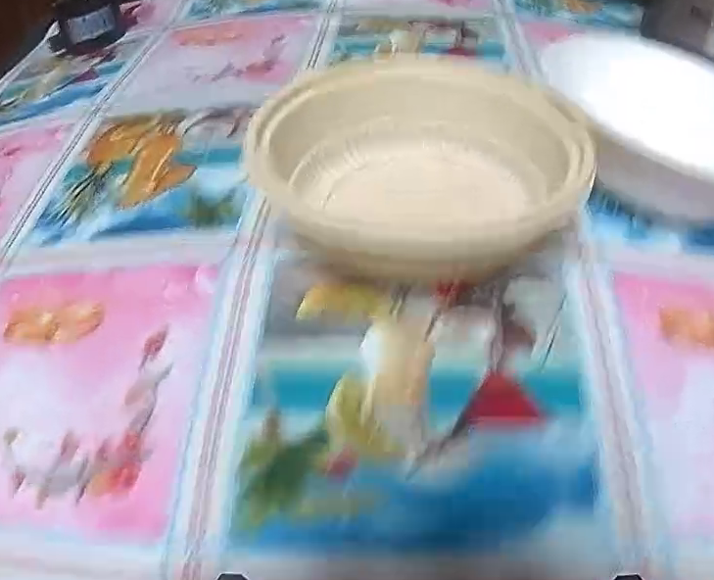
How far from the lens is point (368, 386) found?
8.32 inches

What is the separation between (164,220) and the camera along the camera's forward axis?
28.4 cm

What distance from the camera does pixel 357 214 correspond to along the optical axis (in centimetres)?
27.6

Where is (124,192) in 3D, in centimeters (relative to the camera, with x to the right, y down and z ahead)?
(-12.4, -5.6, 30.5)

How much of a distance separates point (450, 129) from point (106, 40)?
34.6cm

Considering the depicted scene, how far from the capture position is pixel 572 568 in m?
0.161

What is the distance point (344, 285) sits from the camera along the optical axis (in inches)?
9.67

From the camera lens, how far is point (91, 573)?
6.59 inches

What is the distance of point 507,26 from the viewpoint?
0.442m

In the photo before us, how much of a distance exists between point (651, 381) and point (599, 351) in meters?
0.024

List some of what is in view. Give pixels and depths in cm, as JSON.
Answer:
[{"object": "counter", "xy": [94, 388], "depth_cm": 21.8}]

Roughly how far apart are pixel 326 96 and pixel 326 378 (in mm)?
141

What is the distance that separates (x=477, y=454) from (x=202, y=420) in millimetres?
97

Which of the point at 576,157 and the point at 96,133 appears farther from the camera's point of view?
the point at 96,133

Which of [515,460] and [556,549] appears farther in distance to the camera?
[515,460]

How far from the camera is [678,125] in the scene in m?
0.314

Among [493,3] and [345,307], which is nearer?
[345,307]

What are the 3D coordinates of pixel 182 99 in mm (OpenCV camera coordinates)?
(-114, -128, 372)
